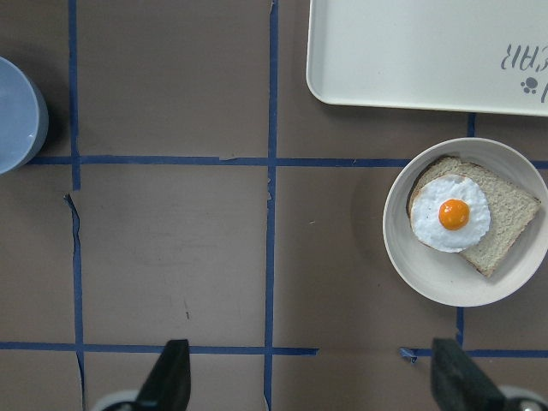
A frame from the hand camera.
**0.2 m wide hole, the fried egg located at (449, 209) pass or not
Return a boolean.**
True

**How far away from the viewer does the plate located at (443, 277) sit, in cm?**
48.9 cm.

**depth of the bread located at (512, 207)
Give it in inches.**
18.3 in.

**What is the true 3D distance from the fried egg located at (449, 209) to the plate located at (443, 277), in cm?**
9.2 cm.

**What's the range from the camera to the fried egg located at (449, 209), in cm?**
45.3 cm.

